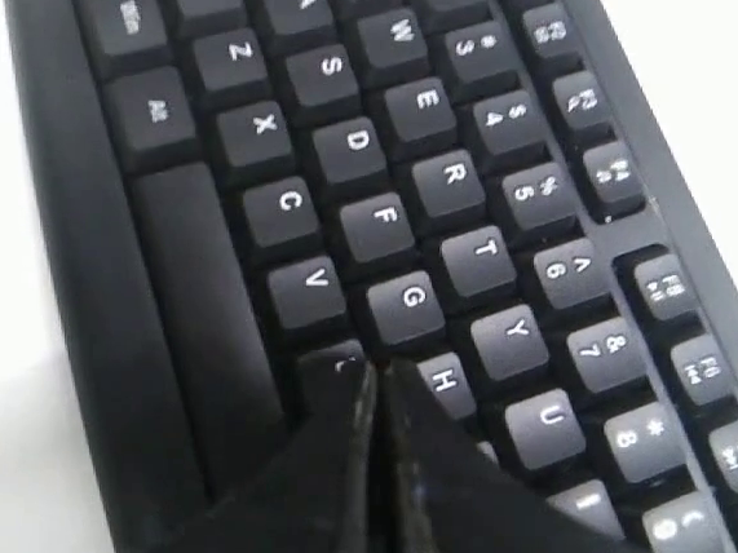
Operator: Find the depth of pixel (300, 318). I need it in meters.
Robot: About 0.134 meters.
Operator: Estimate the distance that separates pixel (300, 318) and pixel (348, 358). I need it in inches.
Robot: Somewhere around 0.5 inches.
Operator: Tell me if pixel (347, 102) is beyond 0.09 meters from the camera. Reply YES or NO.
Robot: YES
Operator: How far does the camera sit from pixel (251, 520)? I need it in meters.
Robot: Around 0.065 meters.
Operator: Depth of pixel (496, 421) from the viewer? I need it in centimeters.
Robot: 13.4 centimeters, roughly.
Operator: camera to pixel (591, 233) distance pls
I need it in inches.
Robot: Its depth is about 5.8 inches.
